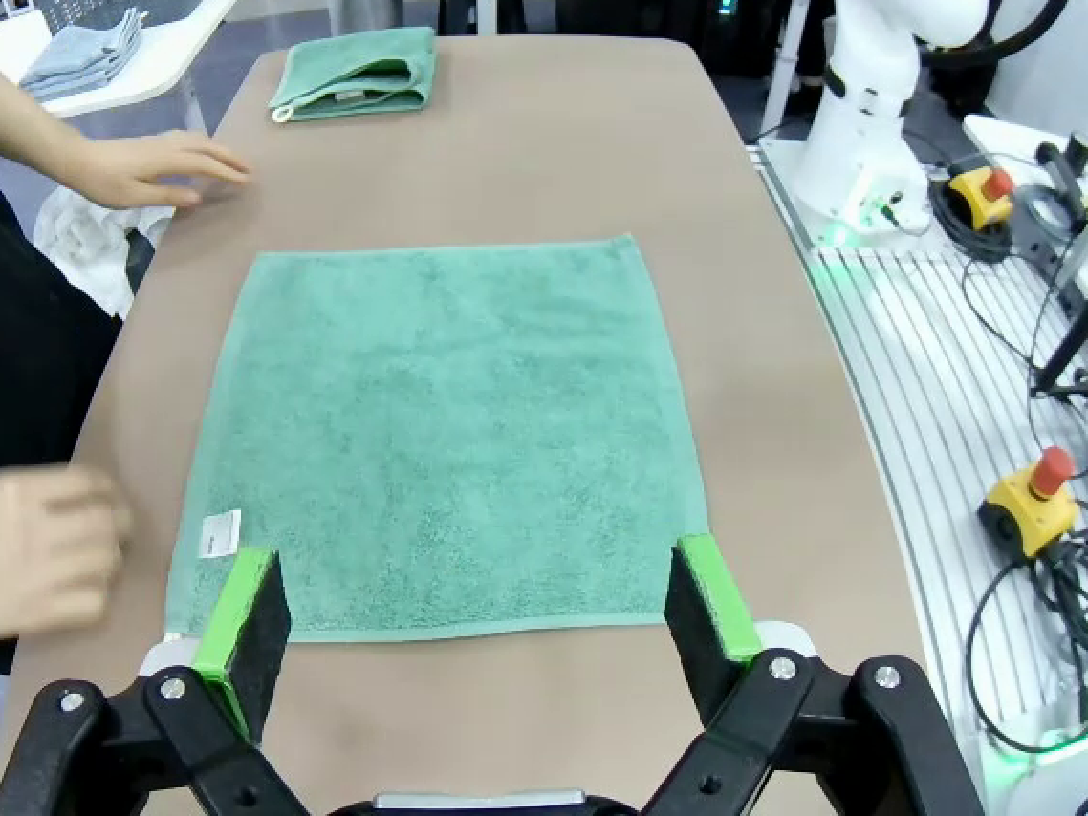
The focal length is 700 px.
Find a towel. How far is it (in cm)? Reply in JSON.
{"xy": [450, 432], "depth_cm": 47.4}
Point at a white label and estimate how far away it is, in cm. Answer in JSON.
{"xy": [220, 530], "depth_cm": 42.9}
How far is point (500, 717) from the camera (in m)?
0.354
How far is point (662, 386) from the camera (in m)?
0.495
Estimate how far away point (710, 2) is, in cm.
185.5
